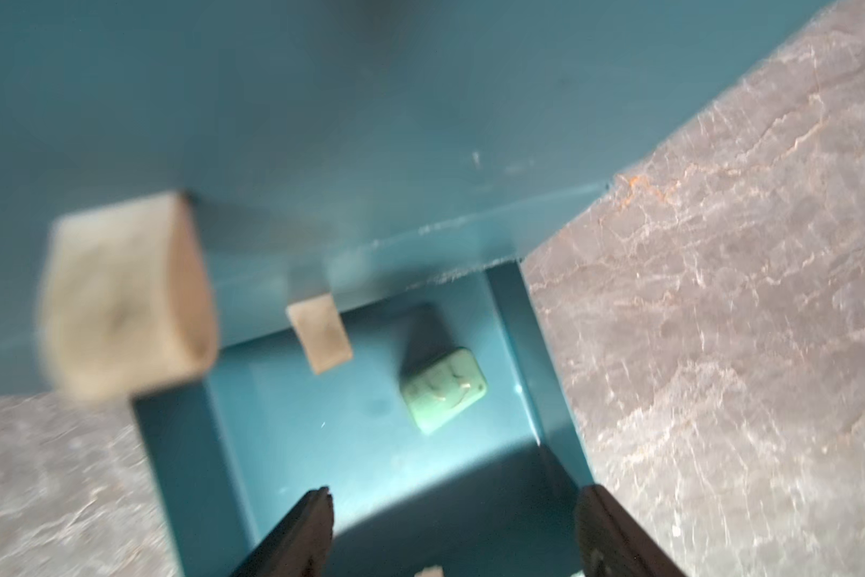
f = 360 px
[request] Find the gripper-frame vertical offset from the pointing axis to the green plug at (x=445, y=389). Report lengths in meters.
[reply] down by 0.031
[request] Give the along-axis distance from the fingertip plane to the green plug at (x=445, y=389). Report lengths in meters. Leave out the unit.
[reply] 0.079
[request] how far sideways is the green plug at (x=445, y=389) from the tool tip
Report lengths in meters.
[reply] left by 0.005
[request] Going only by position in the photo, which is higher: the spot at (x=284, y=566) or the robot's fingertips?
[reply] the robot's fingertips
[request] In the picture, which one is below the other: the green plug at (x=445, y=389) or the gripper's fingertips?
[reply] the gripper's fingertips
